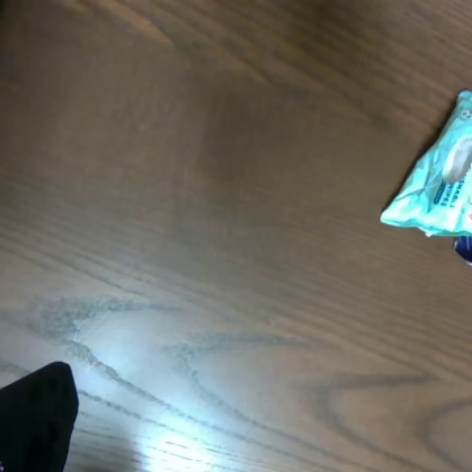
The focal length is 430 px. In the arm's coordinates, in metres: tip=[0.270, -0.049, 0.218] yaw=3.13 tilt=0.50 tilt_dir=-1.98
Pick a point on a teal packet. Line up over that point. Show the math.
Teal packet: pixel (435, 205)
Going straight down, the gripper lands at: (213, 281)
Gap right in the image: about 0.160 m
Gap up in the image: about 0.059 m
Image right, in the arm's axes = (cos(yaw), sin(yaw)) = (cos(3.13), sin(3.13)) = (-1.000, 0.012)
Image up, in the arm's axes = (-sin(yaw), cos(yaw)) = (-0.012, -1.000)
Move = gap right * image right + gap up * image up = 0.160 * (-1.000, 0.012) + 0.059 * (-0.012, -1.000) = (-0.161, -0.057) m
New position = tip + move = (0.270, -0.049) + (-0.161, -0.057) = (0.109, -0.106) m
Length of the move = sqrt((-0.161)^2 + (-0.057)^2) = 0.171 m
Already lined up (within 0.02 m)? 0.171 >= 0.02, so no
